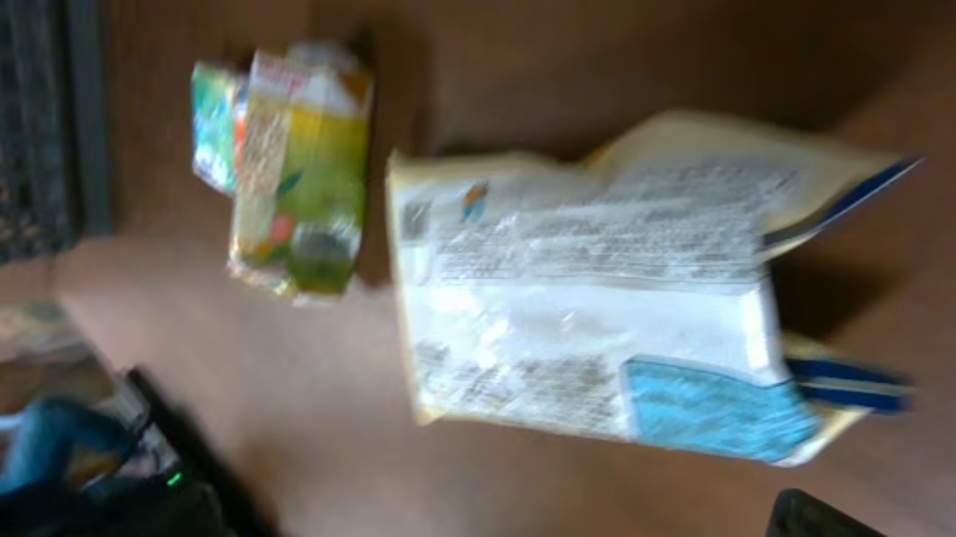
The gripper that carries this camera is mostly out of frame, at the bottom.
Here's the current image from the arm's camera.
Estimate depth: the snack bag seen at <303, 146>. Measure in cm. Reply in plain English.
From the viewpoint of this photo, the snack bag seen at <303, 146> is 28.8 cm away.
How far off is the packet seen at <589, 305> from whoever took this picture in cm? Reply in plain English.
Seen from the camera, the packet seen at <589, 305> lies at a depth of 18.5 cm.
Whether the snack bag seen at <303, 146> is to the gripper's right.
No.
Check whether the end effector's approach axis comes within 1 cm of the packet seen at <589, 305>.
No.
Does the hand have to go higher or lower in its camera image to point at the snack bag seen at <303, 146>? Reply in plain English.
As shown by the wrist cam, the gripper reaches the snack bag seen at <303, 146> in aim by moving up.
